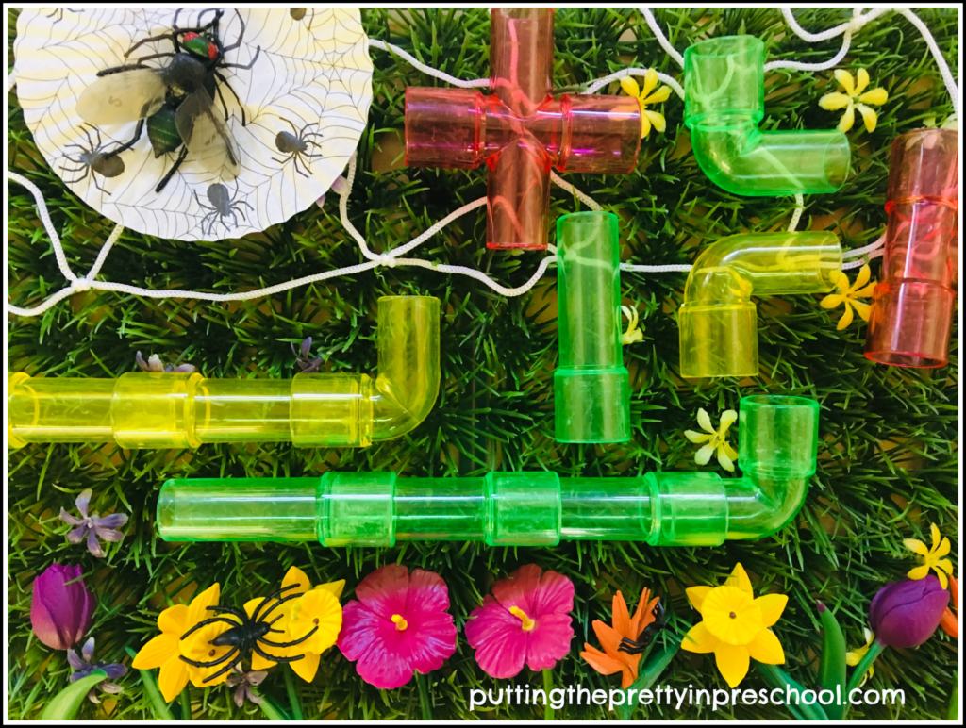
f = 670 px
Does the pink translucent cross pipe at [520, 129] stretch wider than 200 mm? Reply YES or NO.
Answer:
NO
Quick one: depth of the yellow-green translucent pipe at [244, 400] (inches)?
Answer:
15.2 in
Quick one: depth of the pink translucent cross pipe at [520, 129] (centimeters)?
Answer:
38.1 cm
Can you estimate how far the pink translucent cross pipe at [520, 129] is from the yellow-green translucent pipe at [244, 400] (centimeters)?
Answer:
22.2 cm
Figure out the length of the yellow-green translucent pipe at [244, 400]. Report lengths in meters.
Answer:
0.251 m
